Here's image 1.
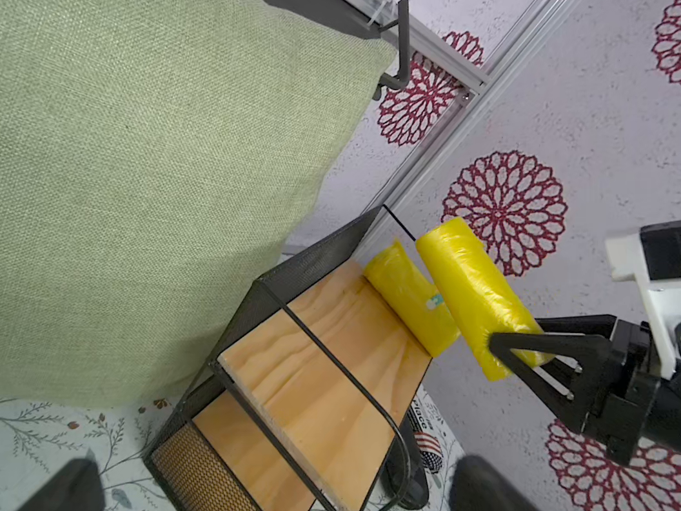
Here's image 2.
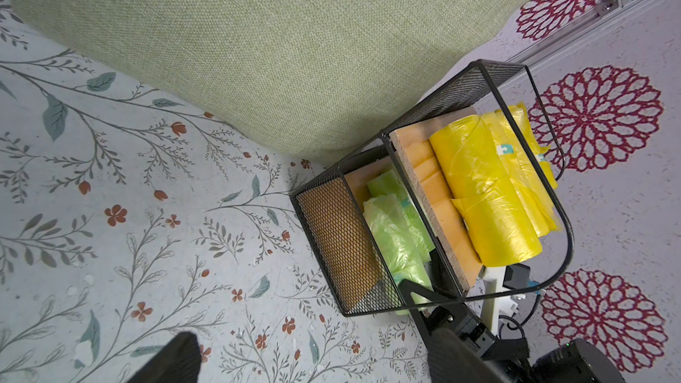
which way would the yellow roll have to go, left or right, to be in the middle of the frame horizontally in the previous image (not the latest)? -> left
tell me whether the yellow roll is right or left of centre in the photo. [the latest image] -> right
